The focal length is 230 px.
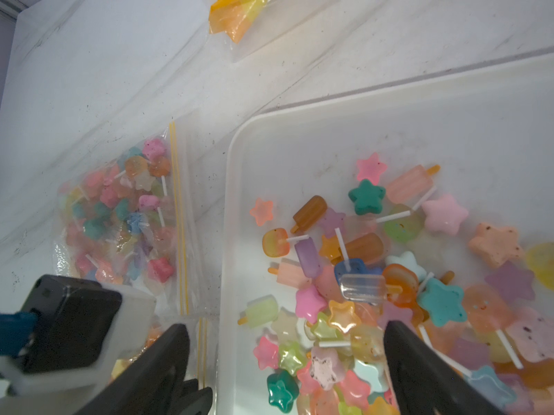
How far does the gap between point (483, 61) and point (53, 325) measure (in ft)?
0.908

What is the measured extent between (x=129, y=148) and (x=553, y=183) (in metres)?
0.377

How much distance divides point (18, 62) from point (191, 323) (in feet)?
1.956

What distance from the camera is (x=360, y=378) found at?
0.488 ft

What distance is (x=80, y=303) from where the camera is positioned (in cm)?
11.2

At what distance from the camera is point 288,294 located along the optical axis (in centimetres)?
18.6

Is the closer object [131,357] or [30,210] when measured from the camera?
[131,357]

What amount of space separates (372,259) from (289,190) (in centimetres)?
8.1

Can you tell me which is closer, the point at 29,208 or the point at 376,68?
the point at 376,68

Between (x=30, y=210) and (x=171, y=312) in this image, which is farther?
(x=30, y=210)

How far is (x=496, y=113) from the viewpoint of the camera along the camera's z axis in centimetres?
14.1

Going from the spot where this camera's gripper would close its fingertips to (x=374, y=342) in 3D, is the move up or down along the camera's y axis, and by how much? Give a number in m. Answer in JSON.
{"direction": "down", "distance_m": 0.029}

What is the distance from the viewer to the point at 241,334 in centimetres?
19.9

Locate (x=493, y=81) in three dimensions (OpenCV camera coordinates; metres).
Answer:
(0.138, -0.075, 0.143)

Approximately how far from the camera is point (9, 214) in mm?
392

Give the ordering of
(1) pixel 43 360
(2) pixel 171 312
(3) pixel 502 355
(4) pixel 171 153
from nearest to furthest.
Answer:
(1) pixel 43 360 → (3) pixel 502 355 → (2) pixel 171 312 → (4) pixel 171 153

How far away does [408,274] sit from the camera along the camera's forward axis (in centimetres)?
13.9

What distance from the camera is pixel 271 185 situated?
0.201m

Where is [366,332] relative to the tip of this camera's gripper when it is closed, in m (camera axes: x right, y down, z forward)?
(0.053, 0.024, 0.049)

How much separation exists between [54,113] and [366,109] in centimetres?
46.8

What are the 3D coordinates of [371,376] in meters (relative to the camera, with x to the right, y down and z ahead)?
(0.060, 0.099, 0.146)

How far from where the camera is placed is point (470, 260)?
5.55 inches

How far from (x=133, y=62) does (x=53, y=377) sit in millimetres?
329

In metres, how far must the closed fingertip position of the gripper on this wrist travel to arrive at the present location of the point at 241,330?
0.119

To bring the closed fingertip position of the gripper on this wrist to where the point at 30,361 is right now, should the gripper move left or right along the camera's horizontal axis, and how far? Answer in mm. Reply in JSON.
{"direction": "left", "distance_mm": 104}

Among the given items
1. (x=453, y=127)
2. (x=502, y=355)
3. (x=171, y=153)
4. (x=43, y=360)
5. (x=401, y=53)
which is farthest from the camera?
(x=171, y=153)

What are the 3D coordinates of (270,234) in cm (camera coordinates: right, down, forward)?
(-0.5, 2.1, 19.3)
